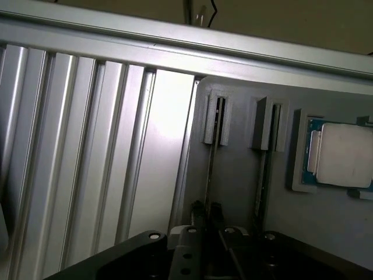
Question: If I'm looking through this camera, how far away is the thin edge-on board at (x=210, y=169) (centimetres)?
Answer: 16.7 centimetres

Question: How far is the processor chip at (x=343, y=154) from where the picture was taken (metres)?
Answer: 0.154 metres

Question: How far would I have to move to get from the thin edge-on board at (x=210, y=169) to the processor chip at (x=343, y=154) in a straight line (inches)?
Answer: 3.6 inches

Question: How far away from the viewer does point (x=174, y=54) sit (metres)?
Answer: 0.177 metres

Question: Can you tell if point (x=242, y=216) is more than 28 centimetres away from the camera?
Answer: No

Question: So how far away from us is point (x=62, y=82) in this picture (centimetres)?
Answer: 17.8 centimetres

